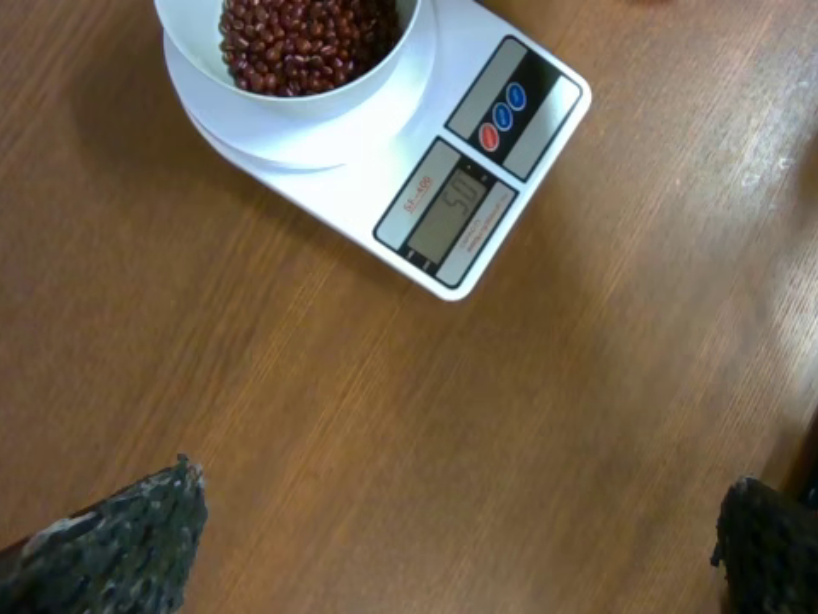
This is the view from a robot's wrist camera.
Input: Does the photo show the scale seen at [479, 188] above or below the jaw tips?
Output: above
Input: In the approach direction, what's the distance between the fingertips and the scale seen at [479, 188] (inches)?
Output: 9.4 inches
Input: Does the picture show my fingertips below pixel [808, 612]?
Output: no
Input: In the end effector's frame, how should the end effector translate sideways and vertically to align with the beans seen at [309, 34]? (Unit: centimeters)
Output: left: 8.0 centimeters and up: 7.4 centimeters
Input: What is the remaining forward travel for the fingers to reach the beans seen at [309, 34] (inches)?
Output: 9.2 inches
